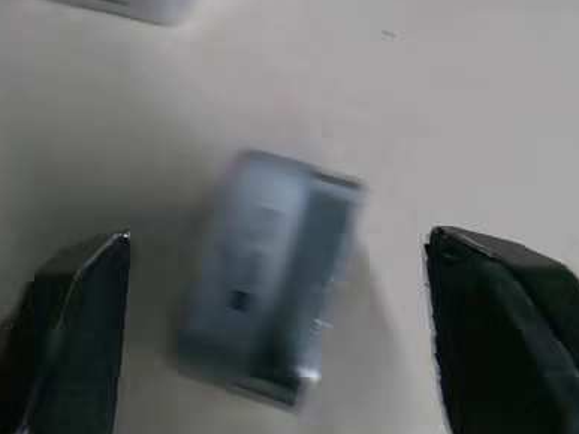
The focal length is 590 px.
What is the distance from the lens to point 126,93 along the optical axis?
0.16m

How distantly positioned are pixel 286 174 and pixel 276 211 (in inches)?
0.40

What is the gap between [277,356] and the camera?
0.11 metres

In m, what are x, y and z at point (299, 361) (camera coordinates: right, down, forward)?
(0.002, 0.027, 0.111)

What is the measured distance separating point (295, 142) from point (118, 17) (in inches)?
2.55

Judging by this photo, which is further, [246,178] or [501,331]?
[246,178]

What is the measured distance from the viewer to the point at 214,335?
11.0cm

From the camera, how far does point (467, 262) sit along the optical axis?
86 mm

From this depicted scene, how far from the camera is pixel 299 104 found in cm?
16.0

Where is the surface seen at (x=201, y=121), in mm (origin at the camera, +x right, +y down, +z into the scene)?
(-24, -26, 157)

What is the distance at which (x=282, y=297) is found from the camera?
0.11 metres

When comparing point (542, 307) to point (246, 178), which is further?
point (246, 178)

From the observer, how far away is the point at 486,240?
0.09 meters

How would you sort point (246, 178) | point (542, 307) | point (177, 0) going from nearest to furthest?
point (542, 307) < point (246, 178) < point (177, 0)

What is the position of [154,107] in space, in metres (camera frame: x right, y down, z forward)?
(-0.037, -0.030, 0.158)

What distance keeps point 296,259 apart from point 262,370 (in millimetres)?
22

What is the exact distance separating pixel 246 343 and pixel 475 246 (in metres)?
0.04

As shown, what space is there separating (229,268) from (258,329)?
13mm

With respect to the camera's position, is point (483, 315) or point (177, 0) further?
point (177, 0)

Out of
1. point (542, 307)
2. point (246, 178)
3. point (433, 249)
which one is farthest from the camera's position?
point (246, 178)

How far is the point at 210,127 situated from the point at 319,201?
0.160 feet

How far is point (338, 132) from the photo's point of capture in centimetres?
15.5

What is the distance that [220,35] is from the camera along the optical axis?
0.546 ft
